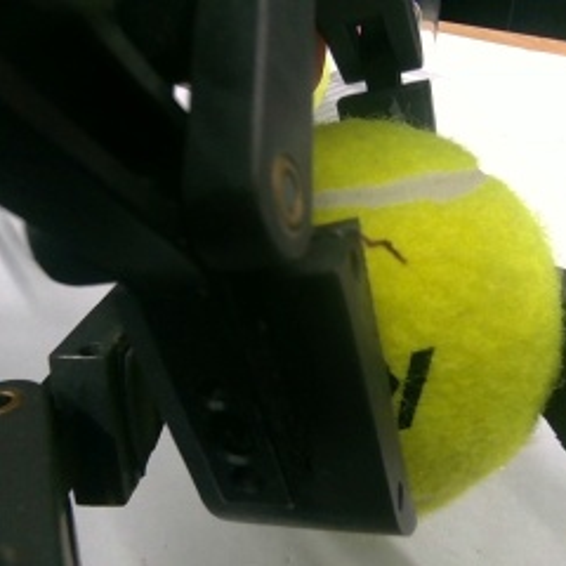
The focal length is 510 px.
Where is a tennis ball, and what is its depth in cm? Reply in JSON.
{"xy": [463, 274], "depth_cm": 5.3}
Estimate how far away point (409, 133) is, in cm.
6.4
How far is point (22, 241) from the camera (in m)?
0.257
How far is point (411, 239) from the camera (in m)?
0.052
